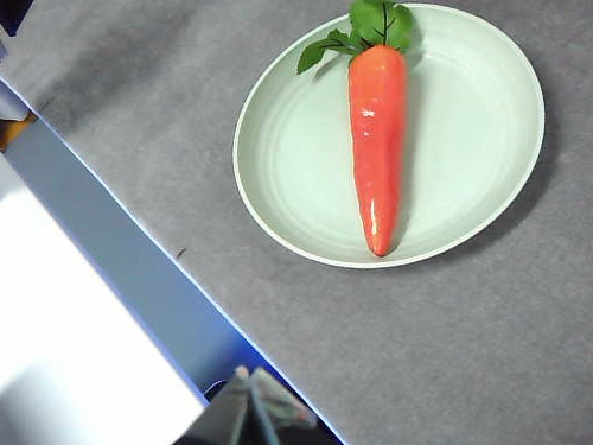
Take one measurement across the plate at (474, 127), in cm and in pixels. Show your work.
Real size ≈ 19.8 cm
Edge pixels: (233, 166), (543, 108)
Size in pixels = √((543 - 233)² + (166 - 108)²) = 315 px
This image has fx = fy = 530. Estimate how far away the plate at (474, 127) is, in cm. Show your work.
Distance from the camera = focal length × real size / size in pixels = 530 × 19.8 / 315 = 33.3 cm
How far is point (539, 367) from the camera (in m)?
0.298
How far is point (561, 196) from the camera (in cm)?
32.5
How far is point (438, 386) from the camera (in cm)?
31.1
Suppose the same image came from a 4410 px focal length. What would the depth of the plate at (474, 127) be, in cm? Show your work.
Distance from the camera = focal length × real size / size in pixels = 4410 × 19.8 / 315 = 277.2 cm
